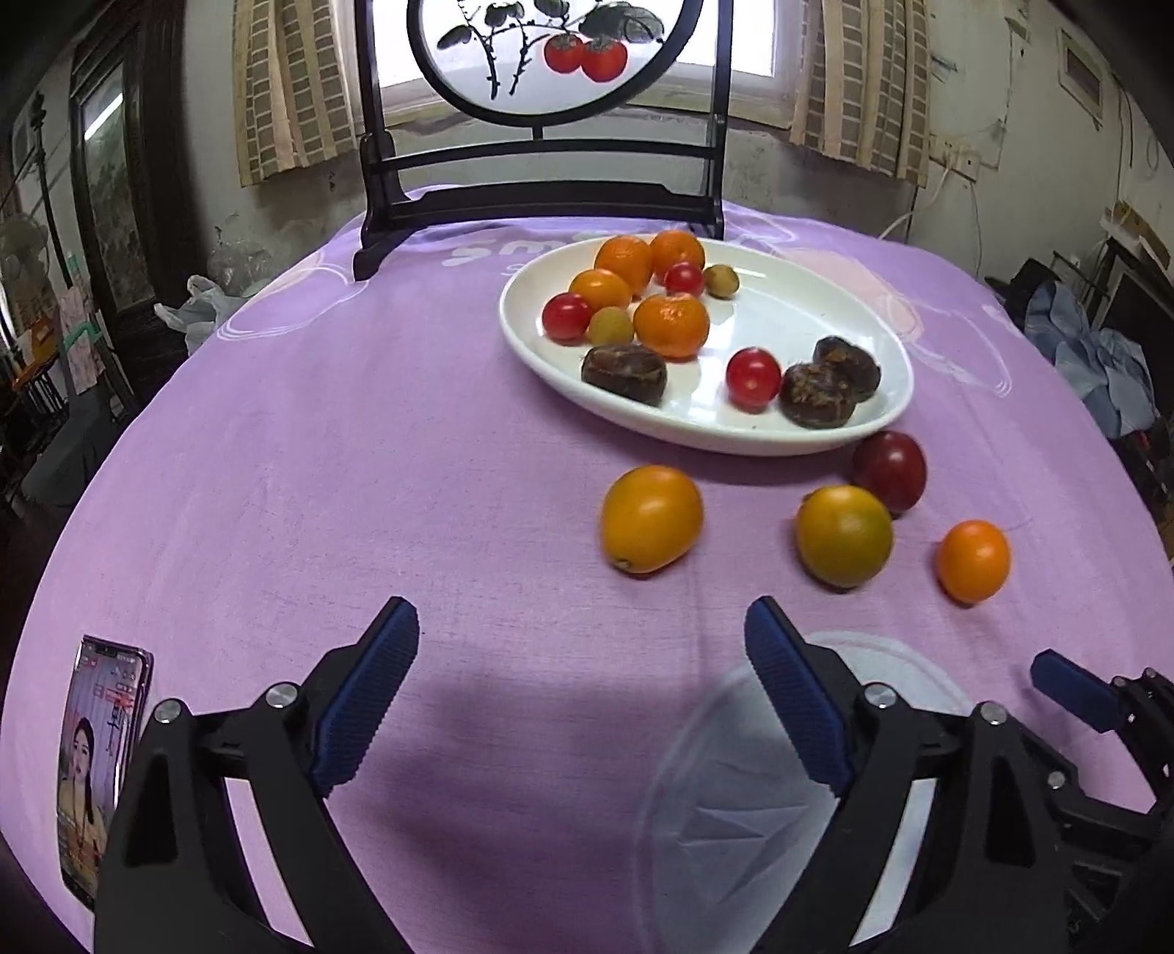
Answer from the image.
**Question:** Knock the orange fruit at 651,518 into the yellow-green fruit at 844,535: which way does the yellow-green fruit at 844,535 go on camera, left or right?
**Answer:** right

**Question:** With y measured downward from the top of the image, whose center has the higher y number, the orange fruit at 651,518 or the round painted screen?
**Answer:** the orange fruit

**Question:** Moving at the same steady speed straight from the camera, which could the gripper reach first, the round painted screen or the yellow-green fruit at 844,535?
**Answer:** the yellow-green fruit

**Question:** Were the wrist camera rolled upside down about its lens axis, would the round painted screen show up to the left or right of the dark red fruit at 888,461?
**Answer:** right

**Question:** Would sliding the round painted screen leftward in the image start closing the horizontal gap to the yellow-green fruit at 844,535?
**Answer:** no

**Question:** Suppose a radar at the camera lens pinged once. Would the echo off the round painted screen arrive after the echo off the yellow-green fruit at 844,535?
**Answer:** yes

